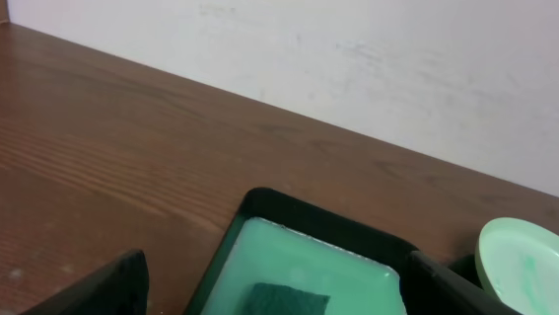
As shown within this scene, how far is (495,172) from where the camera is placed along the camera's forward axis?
64.2cm

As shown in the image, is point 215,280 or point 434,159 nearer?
point 215,280

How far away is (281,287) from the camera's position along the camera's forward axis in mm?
245

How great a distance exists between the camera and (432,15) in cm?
51.4

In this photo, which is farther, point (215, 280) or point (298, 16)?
point (298, 16)

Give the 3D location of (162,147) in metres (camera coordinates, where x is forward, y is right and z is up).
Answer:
(0.401, -0.148, 0.012)

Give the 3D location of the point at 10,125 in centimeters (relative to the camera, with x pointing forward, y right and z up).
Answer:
(35.0, -30.2, 3.5)

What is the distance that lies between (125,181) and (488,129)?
0.62 metres

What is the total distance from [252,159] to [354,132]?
0.866ft

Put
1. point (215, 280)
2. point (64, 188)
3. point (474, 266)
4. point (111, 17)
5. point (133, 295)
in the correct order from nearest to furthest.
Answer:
1. point (133, 295)
2. point (215, 280)
3. point (64, 188)
4. point (474, 266)
5. point (111, 17)

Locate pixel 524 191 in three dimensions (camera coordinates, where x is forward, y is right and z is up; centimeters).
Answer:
(62.8, 48.1, -6.6)

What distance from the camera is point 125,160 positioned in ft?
1.18

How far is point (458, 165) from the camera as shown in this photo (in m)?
0.64

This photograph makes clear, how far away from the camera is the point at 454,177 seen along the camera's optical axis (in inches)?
23.12

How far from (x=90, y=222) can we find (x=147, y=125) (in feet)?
0.60

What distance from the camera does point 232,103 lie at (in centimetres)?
56.8

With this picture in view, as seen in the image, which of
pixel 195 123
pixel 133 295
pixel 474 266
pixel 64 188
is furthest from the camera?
pixel 195 123

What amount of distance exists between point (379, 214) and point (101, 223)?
319 millimetres

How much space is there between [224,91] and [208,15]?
0.13m

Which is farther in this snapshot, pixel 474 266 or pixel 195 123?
pixel 195 123

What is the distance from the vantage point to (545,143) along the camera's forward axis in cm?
60.4

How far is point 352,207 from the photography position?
414mm

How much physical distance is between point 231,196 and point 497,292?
0.929 feet
